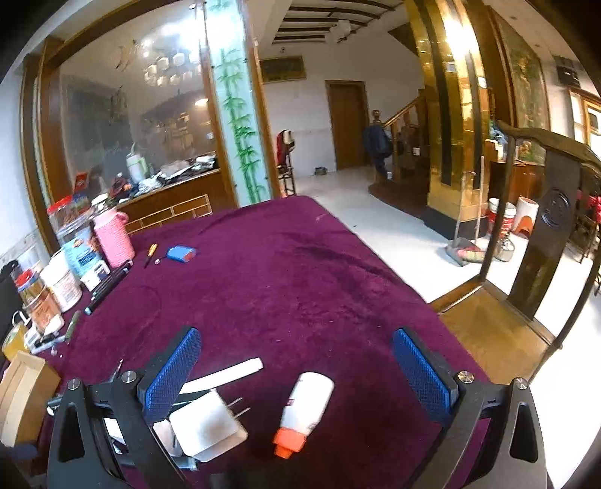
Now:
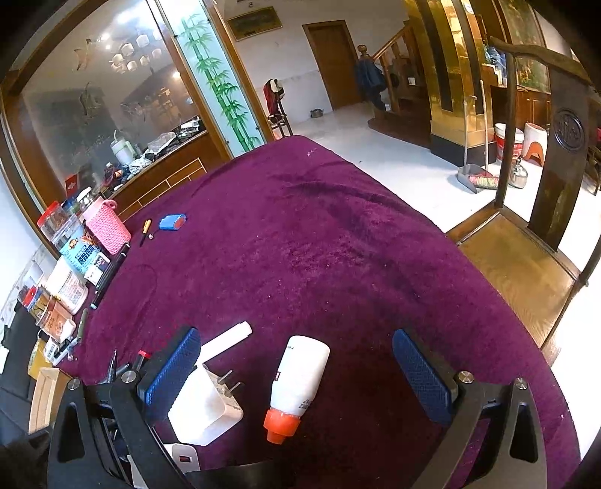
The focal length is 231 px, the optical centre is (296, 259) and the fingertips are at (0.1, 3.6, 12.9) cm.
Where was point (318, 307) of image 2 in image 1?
[321, 354]
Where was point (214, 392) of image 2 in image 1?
[224, 413]
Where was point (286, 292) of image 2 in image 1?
[294, 338]
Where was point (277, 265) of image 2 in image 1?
[287, 315]
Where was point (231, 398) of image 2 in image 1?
[237, 422]
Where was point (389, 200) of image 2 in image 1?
[386, 273]
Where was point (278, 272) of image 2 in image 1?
[287, 320]
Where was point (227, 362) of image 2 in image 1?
[237, 390]
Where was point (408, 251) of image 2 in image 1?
[398, 317]
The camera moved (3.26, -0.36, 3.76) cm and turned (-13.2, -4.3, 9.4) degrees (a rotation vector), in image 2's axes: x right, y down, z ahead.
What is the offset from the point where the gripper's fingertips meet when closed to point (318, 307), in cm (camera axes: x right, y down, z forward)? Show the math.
Same point in image 1: (321, 354)
Lens distortion: too large to triangulate
Depth: about 17.9 cm
Right of the camera = (x - centre x) * depth / focal length = (318 - 296) * 17.9 / 231 = 1.7 cm
Down from the camera = (y - centre y) * depth / focal length = (307 - 259) * 17.9 / 231 = 3.7 cm
Offset = (right, down, depth) - fingertips = (1.7, 3.7, 17.9) - (0.1, 3.6, 12.9) = (1.6, 0.1, 5.0) cm
If I closed now, would that point be between the fingertips? no
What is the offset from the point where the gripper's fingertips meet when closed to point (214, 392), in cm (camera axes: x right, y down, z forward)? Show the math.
Same point in image 1: (224, 413)
Lens distortion: too large to triangulate
Depth: about 12.9 cm
Right of the camera: about -5.5 cm
Down from the camera: about 8.9 cm
Offset = (right, down, depth) - fingertips = (-5.5, 8.9, 12.9) - (0.1, 3.6, 12.9) = (-5.6, 5.3, 0.0) cm
If I closed now, would that point be between the fingertips? no
